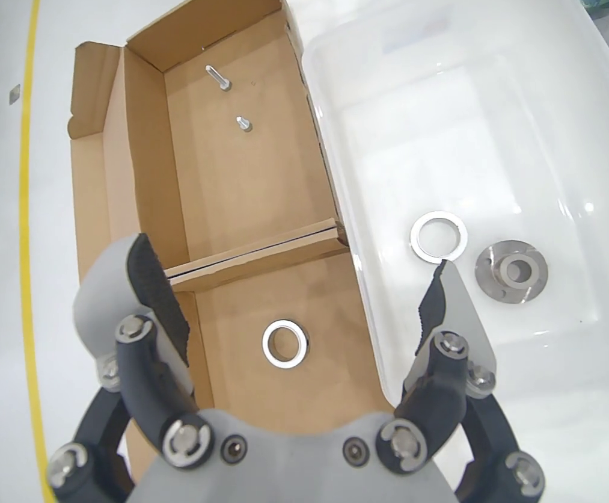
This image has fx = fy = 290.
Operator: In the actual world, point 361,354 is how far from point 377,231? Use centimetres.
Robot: 12.3cm
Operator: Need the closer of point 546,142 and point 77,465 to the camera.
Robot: point 77,465
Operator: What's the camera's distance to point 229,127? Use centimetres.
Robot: 36.5cm
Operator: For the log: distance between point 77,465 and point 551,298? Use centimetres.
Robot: 32.8cm
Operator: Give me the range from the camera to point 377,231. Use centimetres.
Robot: 29.6cm
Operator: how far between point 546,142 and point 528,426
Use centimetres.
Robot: 25.5cm
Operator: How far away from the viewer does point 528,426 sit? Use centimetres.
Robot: 24.3cm
